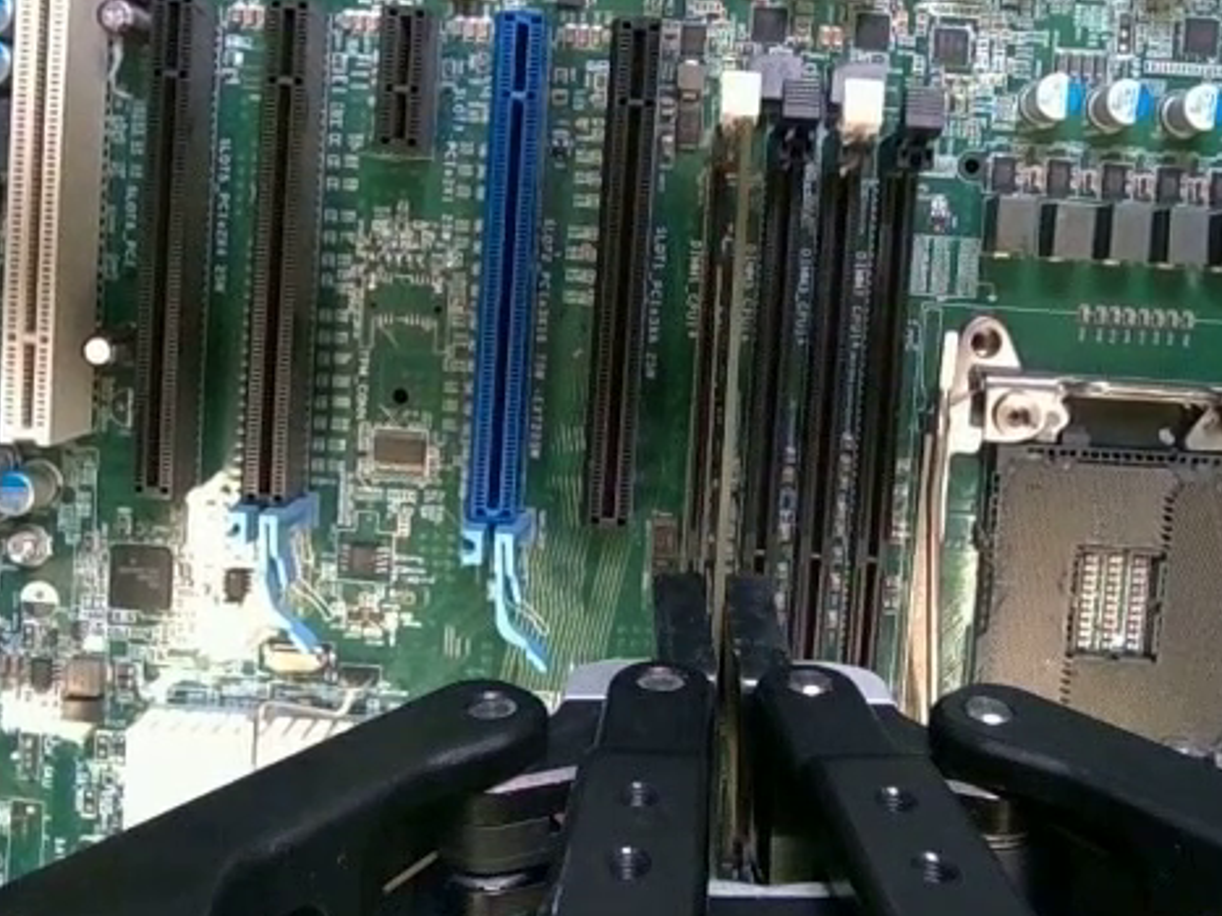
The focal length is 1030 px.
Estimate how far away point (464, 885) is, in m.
0.097
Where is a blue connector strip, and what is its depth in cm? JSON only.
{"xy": [493, 511], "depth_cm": 18.1}
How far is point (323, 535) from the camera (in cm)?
19.2
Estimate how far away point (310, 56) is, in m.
0.179
